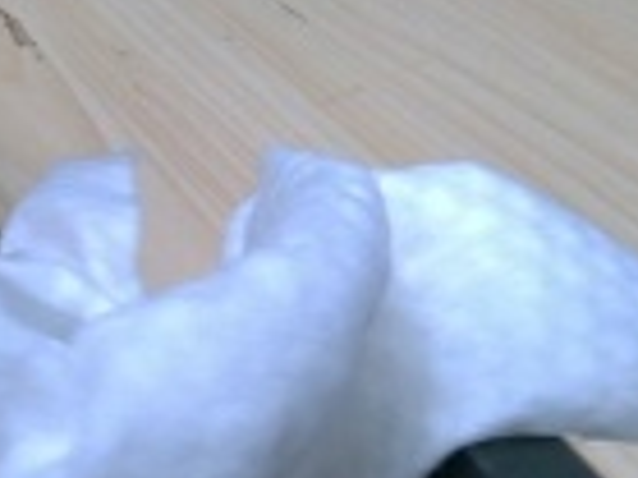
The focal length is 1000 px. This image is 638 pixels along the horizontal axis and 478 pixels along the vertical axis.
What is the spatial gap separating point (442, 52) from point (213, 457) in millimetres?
266

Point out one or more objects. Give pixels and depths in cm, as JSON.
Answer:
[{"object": "bunched white wet wipe", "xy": [236, 461], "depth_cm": 6.8}]

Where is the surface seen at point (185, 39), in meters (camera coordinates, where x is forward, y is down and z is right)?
(0.310, -0.061, -0.042)

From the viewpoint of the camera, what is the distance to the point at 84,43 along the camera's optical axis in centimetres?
30.1

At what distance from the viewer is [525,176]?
0.28 m

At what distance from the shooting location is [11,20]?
30.7 cm

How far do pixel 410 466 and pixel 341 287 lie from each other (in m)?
0.01

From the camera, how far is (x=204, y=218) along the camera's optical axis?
0.818 feet

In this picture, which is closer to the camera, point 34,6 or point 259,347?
point 259,347

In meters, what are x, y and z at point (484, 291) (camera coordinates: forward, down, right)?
(0.088, 0.005, 0.013)

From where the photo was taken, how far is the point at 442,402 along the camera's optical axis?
0.08 m

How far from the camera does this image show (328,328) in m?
0.07

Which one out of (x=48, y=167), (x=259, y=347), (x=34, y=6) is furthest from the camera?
(x=34, y=6)

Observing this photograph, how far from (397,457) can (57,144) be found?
20.3 cm

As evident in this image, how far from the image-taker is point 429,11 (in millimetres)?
338

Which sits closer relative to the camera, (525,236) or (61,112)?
(525,236)

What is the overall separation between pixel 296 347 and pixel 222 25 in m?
0.26

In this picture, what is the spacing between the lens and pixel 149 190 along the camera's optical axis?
25.4 cm
